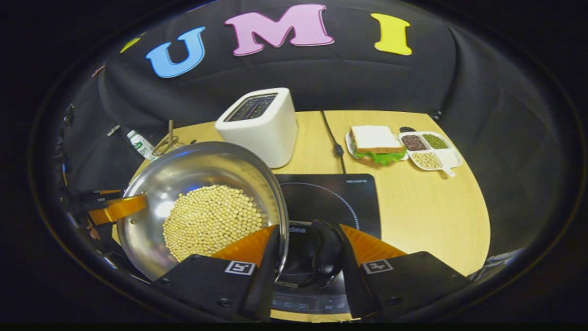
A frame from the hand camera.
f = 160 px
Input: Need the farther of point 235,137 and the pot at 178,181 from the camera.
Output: point 235,137
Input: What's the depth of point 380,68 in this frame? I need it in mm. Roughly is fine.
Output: 413
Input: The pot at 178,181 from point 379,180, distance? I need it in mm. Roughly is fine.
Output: 371
